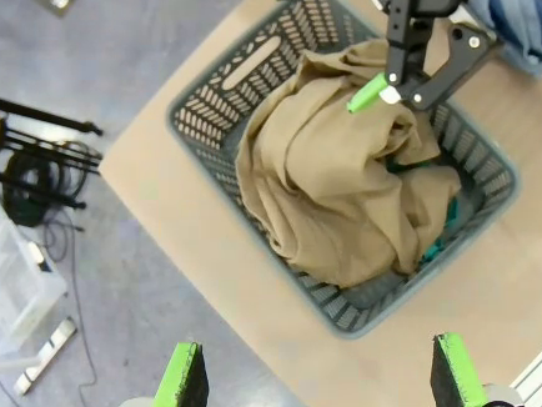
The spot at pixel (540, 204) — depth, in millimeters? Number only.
461
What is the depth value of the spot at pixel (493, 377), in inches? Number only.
18
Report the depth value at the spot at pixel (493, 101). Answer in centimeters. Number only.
49
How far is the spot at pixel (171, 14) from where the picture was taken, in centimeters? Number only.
168
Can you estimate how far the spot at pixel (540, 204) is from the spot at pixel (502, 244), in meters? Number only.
0.07
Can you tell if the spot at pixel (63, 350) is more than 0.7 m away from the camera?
yep
